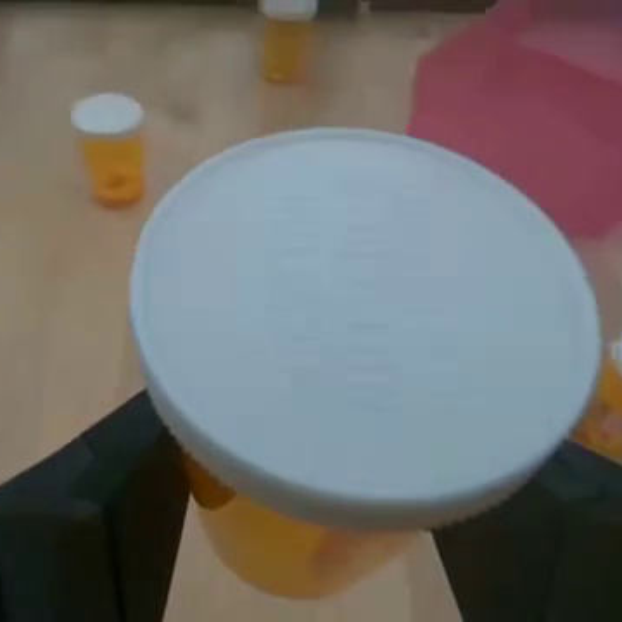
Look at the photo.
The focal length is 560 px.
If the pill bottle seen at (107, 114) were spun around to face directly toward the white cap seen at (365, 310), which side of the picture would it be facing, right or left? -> Right.
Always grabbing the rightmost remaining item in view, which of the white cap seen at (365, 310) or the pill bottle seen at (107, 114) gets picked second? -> The pill bottle.
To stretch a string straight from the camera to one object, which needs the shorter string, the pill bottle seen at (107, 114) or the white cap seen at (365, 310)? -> The white cap.
